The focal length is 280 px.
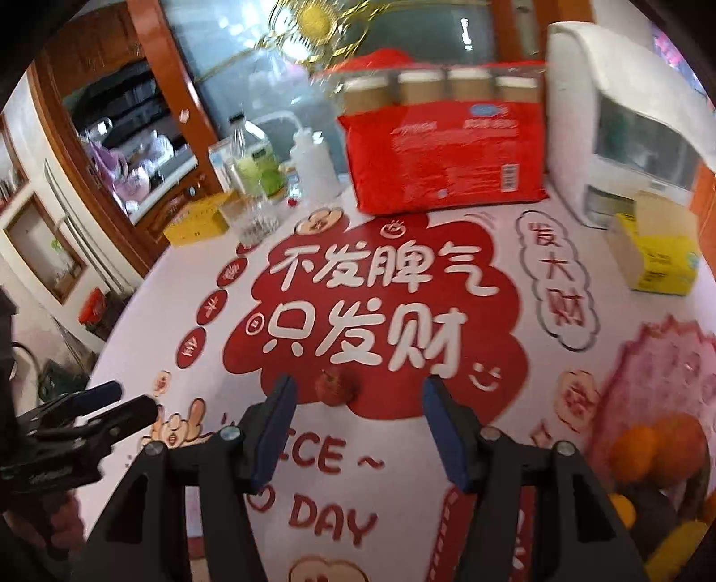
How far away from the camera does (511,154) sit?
27.5cm

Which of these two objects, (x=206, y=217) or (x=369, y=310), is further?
(x=206, y=217)

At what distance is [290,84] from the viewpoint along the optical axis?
38.0 centimetres

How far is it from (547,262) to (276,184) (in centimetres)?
46.6

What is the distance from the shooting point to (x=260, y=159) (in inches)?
16.51

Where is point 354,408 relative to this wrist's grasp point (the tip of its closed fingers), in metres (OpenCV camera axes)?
(-0.005, 0.049, 0.094)

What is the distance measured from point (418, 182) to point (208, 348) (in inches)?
13.41

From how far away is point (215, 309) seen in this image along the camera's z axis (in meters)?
0.345

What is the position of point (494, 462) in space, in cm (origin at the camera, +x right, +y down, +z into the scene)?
(3.9, 4.4, 6.2)

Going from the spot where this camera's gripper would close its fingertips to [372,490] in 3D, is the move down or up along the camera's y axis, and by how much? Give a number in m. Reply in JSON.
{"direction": "down", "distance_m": 0.103}

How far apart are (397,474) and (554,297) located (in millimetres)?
231

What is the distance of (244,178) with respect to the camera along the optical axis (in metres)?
0.444

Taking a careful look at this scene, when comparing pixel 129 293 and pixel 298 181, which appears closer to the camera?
pixel 298 181

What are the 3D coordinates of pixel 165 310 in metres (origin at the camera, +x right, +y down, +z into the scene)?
(-0.330, 0.004, 0.383)

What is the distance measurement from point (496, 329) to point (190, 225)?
1.849 ft

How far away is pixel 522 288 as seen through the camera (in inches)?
9.93

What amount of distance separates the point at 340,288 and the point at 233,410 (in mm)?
178

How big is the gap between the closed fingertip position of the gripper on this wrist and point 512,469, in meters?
0.083

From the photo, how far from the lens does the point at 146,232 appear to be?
1.001 m

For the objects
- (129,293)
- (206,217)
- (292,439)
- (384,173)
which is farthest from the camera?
(129,293)

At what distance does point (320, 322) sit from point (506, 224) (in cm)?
26.8

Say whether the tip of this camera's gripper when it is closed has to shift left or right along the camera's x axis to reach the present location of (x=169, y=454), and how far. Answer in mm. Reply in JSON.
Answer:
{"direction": "left", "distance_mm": 63}

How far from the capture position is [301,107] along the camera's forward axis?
1.367 ft

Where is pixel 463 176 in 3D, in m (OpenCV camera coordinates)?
(0.136, -0.171, 0.308)

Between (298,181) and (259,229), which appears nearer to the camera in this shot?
(259,229)

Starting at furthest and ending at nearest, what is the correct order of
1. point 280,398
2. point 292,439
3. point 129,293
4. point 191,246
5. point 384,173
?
point 129,293 → point 191,246 → point 384,173 → point 292,439 → point 280,398

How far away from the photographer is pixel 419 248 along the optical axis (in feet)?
1.053
